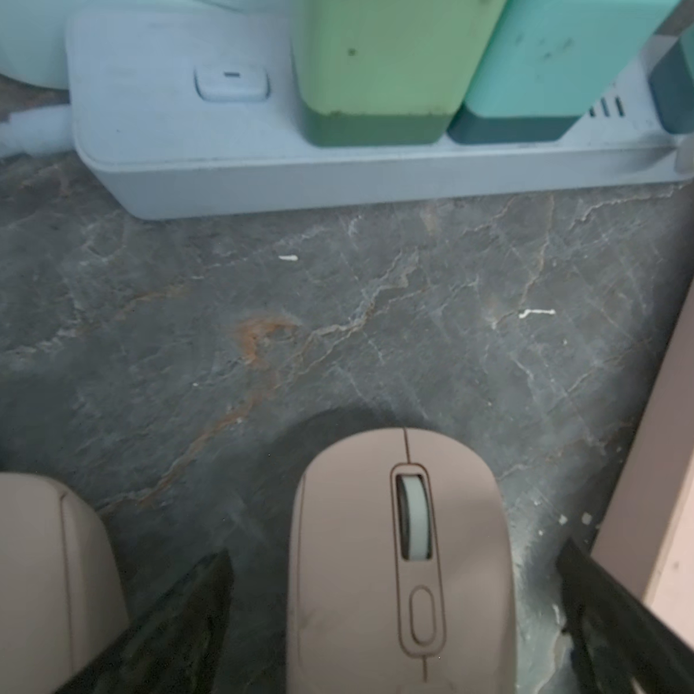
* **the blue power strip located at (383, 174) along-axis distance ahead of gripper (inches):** 2.6
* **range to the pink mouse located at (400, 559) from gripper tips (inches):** 0.3
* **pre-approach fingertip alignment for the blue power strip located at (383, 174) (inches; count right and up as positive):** (-0.1, 3.1)
